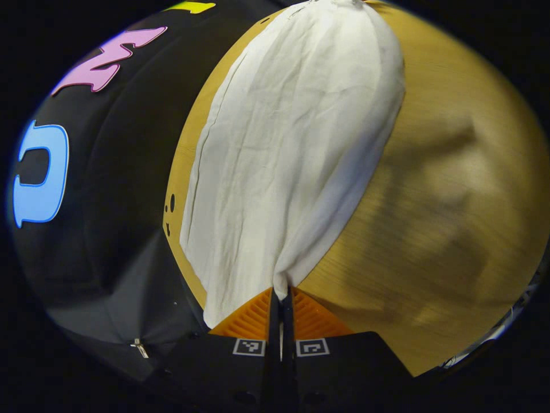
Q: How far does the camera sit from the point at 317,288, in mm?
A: 126 mm
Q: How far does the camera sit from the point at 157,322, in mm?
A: 414 mm
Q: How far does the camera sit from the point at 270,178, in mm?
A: 167 mm
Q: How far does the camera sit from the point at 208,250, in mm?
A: 258 mm
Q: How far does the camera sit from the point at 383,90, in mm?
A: 82 mm
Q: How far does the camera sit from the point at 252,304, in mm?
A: 115 mm
